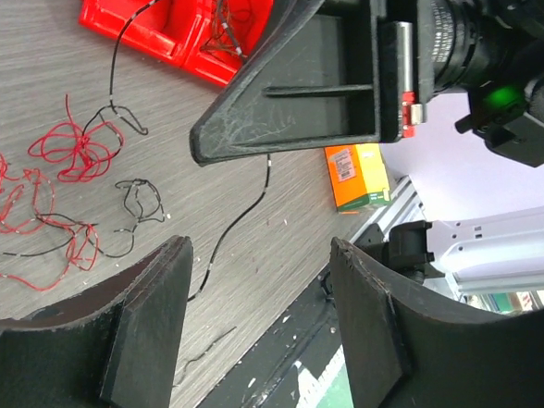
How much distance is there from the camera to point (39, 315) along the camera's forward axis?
0.069 m

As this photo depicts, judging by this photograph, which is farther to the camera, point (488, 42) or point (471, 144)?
point (471, 144)

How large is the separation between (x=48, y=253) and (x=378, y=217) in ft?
1.868

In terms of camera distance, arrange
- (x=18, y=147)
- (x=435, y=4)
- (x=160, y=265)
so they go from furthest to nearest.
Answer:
1. (x=18, y=147)
2. (x=435, y=4)
3. (x=160, y=265)

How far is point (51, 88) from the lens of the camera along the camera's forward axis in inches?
14.54

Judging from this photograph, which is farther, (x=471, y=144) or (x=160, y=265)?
(x=471, y=144)

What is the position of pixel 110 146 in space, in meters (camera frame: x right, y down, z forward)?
(-0.178, -0.063, 0.395)

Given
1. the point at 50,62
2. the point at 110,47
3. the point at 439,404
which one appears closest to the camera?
the point at 439,404

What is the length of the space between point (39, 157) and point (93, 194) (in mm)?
60

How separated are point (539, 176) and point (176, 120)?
668mm

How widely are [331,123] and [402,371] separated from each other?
11.3cm

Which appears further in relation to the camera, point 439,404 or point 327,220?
point 327,220

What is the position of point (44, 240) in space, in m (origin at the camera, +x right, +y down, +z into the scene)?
(-0.210, 0.033, 0.332)

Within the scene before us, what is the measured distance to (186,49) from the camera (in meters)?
0.440

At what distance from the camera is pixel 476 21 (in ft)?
0.621

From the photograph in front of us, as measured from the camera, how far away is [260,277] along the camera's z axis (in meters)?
0.487

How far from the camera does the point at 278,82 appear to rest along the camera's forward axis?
0.475 feet

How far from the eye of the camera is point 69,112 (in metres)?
0.376

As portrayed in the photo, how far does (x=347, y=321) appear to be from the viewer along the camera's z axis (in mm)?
118

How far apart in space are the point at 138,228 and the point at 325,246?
304 millimetres

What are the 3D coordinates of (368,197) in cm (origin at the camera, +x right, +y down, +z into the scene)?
(15.6, -1.1, 58.9)

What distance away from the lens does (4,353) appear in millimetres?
46

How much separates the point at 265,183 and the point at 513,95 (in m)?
0.358
